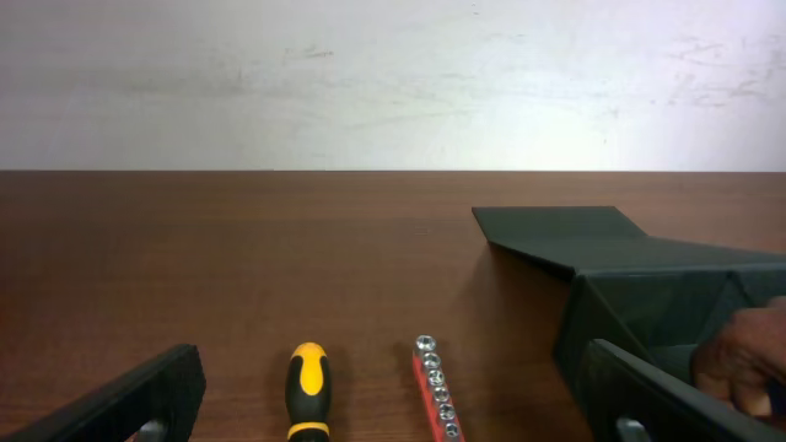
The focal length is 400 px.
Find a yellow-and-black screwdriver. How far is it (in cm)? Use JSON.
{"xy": [307, 397], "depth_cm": 25.2}
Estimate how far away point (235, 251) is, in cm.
43.7
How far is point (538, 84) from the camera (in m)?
0.592
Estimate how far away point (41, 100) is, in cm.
53.5
